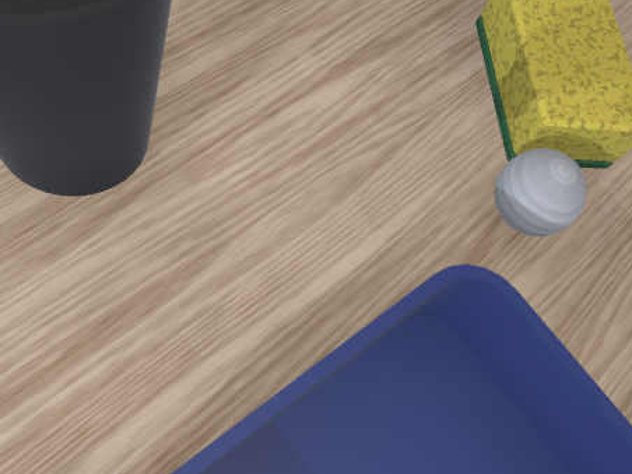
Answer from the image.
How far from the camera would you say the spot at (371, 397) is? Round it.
~23 cm.
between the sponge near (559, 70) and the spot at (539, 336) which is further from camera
The sponge near (559, 70).
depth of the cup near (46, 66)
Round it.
~17 cm.
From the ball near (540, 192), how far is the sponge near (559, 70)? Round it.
~7 cm.
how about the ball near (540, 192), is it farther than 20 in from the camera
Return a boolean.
False
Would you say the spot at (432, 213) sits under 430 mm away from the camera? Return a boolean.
True
